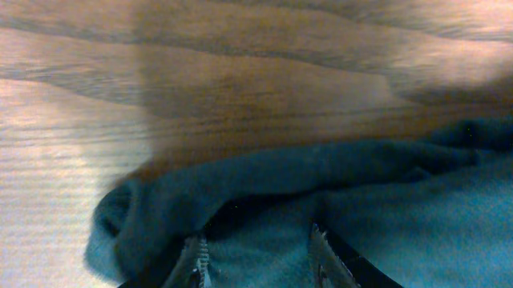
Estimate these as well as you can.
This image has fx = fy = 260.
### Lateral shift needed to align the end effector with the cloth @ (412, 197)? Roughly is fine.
5 cm to the right, roughly.

